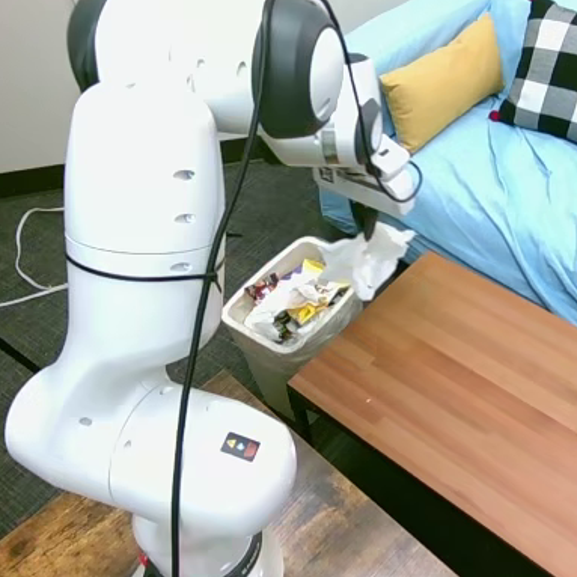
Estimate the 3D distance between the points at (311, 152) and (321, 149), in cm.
1.7
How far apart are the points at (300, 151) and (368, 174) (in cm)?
14.7
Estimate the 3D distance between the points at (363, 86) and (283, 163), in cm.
16.0
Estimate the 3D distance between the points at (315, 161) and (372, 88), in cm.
14.4
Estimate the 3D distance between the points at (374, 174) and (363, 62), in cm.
17.0
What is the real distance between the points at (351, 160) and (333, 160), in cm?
2.6
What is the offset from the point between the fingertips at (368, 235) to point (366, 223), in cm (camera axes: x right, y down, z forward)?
-0.2, -1.9, -4.0
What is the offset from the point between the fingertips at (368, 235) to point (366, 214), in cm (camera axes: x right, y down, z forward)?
-0.2, -3.3, -5.7
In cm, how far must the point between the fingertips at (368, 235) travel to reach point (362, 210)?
7.0
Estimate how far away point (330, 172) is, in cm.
103.9
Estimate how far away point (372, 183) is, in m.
0.986
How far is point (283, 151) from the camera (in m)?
0.840
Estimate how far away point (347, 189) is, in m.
1.036
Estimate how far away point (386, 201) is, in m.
0.987
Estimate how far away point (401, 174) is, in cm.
96.0
